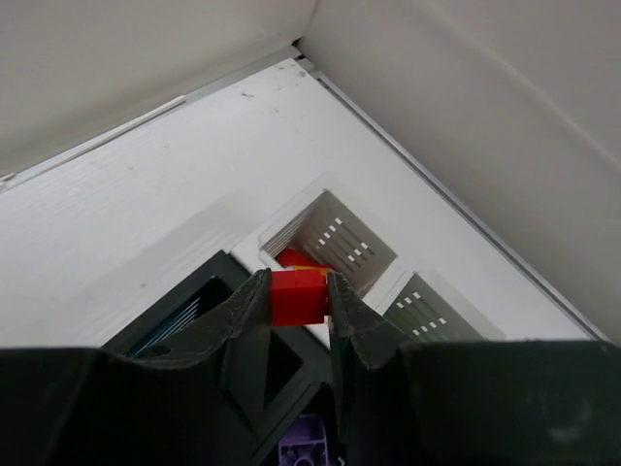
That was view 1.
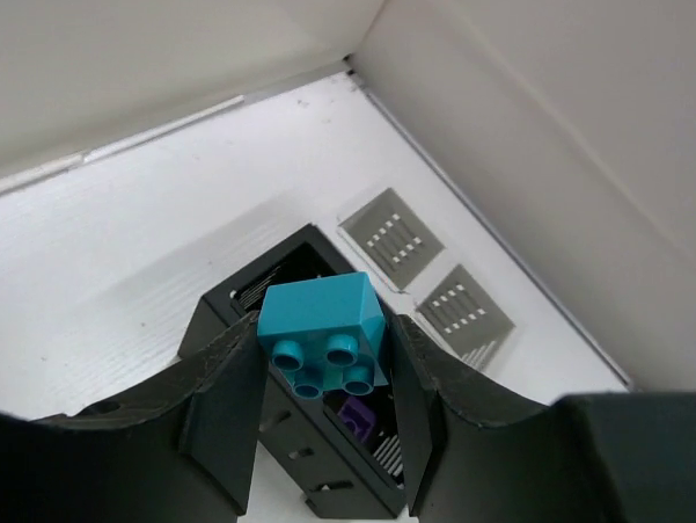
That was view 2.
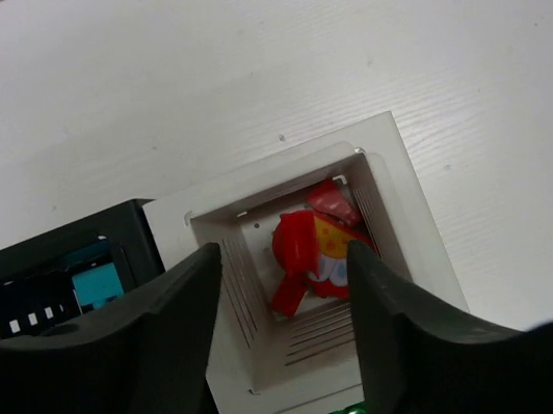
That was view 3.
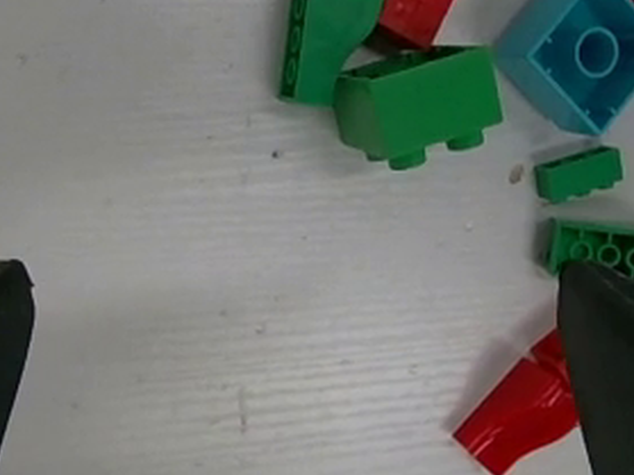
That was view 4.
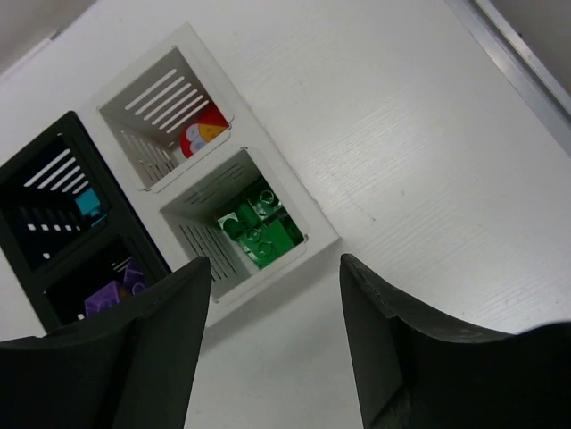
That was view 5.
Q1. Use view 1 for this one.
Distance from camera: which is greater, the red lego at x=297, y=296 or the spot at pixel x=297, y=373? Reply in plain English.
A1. That would be the spot at pixel x=297, y=373.

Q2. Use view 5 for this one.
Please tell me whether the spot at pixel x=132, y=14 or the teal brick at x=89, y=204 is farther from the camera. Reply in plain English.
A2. The spot at pixel x=132, y=14 sits farther back.

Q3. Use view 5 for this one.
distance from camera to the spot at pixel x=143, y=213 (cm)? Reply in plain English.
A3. Around 24.5 centimetres.

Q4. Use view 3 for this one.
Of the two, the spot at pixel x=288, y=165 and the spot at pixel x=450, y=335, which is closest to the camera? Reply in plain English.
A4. The spot at pixel x=450, y=335.

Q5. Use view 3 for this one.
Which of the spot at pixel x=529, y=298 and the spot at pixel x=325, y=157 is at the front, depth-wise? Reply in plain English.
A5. The spot at pixel x=325, y=157, it seems.

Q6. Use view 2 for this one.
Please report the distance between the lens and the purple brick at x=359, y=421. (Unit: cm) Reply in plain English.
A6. 38.7 centimetres or so.

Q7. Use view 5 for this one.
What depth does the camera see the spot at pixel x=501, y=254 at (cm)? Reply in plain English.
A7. It's 32.3 centimetres away.

